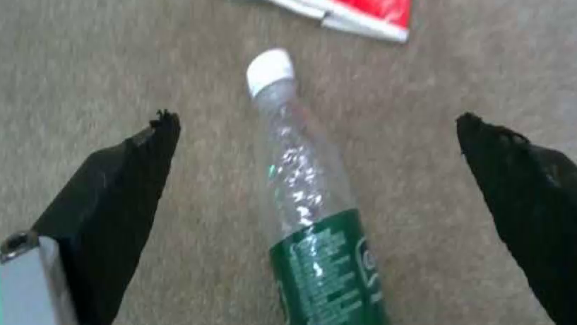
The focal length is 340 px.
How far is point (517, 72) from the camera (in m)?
0.269
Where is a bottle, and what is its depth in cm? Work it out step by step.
Position in the image: (312, 217)
Edges: (269, 211), (349, 191)
Apparent size = √((349 − 269)² + (211 − 191)²) = 82 px
Real size ≈ 5.3 cm
Distance = focal length × real size ÷ apparent size = 340 × 5.3 ÷ 82 = 22.0 cm
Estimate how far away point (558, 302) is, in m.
0.084
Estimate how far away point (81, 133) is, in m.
0.279
